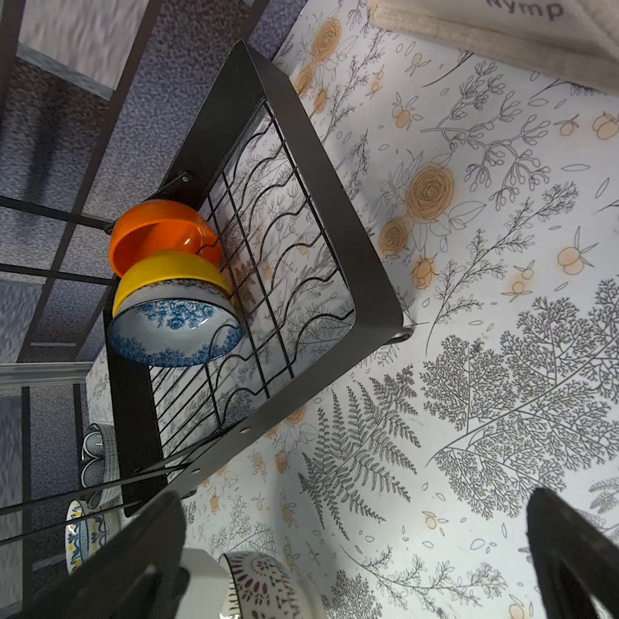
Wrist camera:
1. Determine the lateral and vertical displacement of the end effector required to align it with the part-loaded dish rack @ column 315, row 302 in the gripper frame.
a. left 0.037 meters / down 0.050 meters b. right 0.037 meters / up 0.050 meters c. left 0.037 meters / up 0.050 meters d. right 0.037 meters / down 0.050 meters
a
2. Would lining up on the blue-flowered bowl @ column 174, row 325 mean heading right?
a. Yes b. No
b
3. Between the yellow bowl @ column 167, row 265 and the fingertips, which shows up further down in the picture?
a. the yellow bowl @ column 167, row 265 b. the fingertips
b
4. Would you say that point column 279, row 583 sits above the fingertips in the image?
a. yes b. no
b
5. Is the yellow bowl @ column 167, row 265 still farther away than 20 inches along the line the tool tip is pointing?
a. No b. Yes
a
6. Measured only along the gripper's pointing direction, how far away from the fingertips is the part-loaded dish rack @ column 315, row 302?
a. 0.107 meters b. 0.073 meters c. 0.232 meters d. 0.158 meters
c
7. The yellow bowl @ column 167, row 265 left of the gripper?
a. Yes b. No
a
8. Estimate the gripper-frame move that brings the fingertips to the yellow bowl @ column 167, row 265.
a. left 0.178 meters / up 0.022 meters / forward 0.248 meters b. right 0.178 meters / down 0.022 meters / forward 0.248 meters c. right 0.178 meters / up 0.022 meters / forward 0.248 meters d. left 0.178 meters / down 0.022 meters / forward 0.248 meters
d
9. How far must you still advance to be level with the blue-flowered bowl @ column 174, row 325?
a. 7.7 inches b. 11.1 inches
b
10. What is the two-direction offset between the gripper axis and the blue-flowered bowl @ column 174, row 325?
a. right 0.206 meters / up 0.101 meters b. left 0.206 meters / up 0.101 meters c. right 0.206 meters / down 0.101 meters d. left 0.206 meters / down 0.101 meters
d
